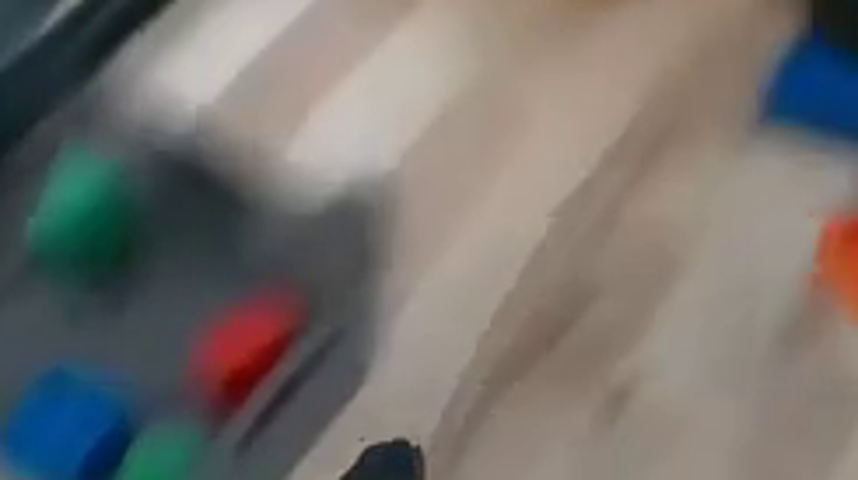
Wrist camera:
Q: A person stands across from the camera looking straight at it. To that person, is the red cube seen at 243,345 on the left or right side of the small green cube seen at 85,204?
A: Left.
Q: If the robot pushed the small green cube seen at 85,204 sideways toward the red cube seen at 243,345, would it push to the right or left, as seen by the camera?
A: Right.
